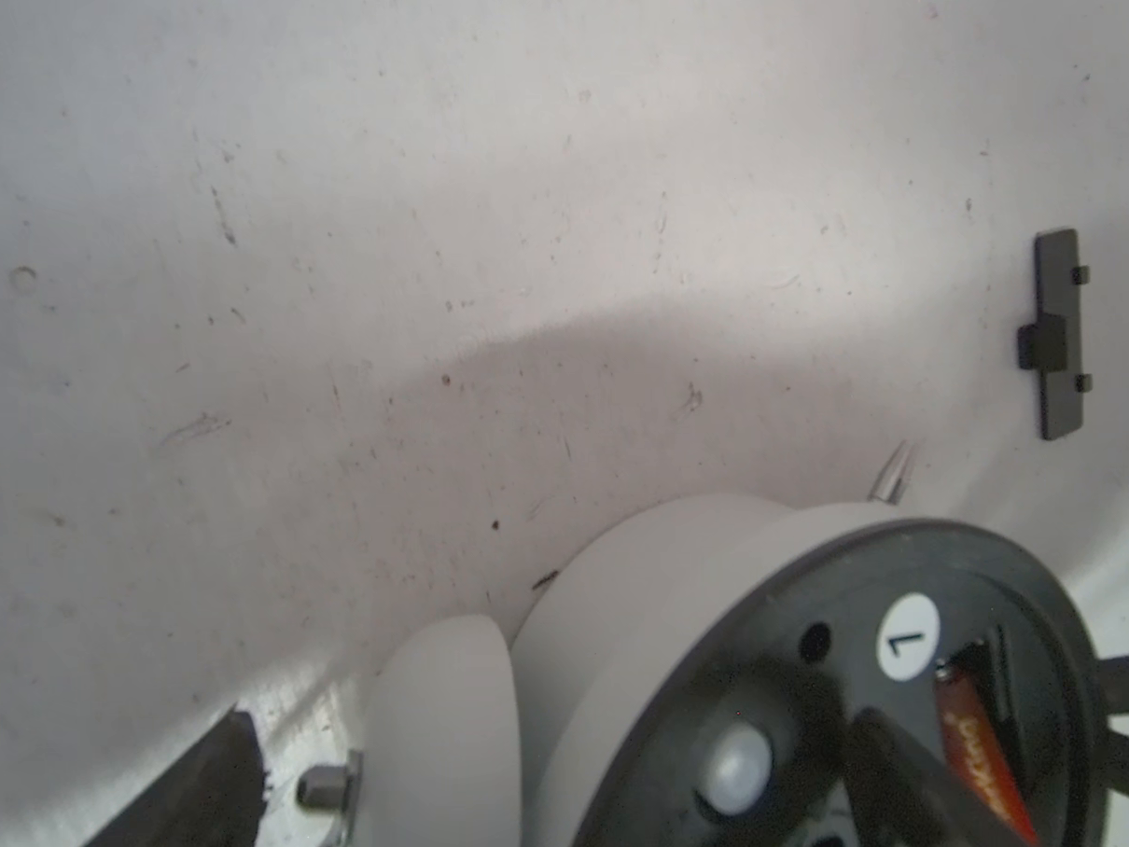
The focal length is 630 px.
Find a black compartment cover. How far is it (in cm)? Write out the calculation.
Position in the image: (1060, 333)
Edges: (1050, 231), (1056, 440)
Size in the image = sqrt((1056 - 1050)^2 + (440 - 231)^2) = 209 px
True size ≈ 5.8 cm
Distance from the camera = focal length * true size / size in the image = 630 * 5.8 / 209 = 17.5 cm
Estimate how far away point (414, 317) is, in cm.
12.1
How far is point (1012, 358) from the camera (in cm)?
18.5
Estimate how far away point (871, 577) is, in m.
0.092
